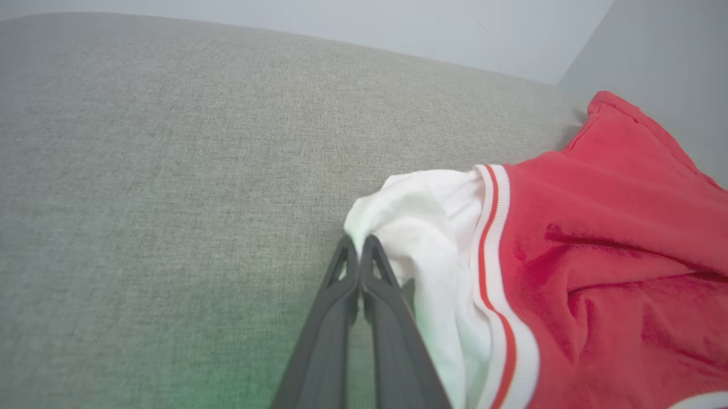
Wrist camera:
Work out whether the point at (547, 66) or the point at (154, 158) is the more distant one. The point at (547, 66)
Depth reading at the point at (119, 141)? 152 mm
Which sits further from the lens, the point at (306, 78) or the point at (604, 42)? The point at (604, 42)
